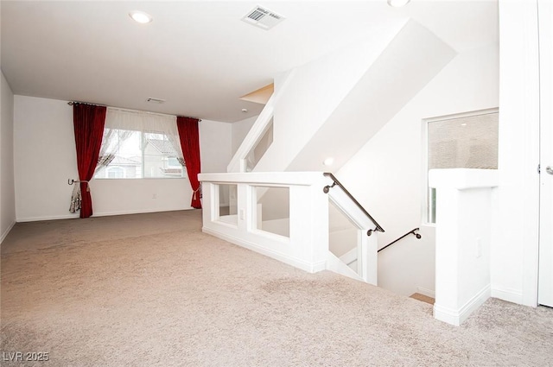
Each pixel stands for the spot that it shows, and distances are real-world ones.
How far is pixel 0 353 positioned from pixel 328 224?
7.95 ft

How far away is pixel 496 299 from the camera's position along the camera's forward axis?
2.13m

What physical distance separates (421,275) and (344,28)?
3.52 meters

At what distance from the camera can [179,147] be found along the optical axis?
7.62 m

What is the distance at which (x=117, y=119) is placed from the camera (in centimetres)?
663

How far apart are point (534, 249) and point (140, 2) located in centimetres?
379

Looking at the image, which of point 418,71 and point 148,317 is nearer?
point 148,317

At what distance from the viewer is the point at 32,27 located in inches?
120

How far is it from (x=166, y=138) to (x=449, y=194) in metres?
7.00

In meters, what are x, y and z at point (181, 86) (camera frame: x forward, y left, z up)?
(5.12, 1.71, 1.74)

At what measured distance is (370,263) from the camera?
349cm

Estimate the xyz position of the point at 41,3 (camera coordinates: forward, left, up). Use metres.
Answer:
(2.66, 2.18, 1.67)

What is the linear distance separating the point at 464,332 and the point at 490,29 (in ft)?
10.5

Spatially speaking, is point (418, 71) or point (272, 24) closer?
point (272, 24)

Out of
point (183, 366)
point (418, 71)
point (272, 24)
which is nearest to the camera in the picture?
point (183, 366)

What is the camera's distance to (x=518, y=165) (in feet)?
6.79

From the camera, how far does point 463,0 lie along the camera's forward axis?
2604mm

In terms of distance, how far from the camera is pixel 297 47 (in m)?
3.60

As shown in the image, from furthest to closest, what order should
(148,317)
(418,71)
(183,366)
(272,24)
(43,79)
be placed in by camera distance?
(43,79)
(418,71)
(272,24)
(148,317)
(183,366)

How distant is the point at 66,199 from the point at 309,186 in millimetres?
5997

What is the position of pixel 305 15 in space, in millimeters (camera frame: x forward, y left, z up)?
(2865, -290, 1691)

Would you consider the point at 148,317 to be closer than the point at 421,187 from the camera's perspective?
Yes

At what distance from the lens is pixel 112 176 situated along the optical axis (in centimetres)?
672
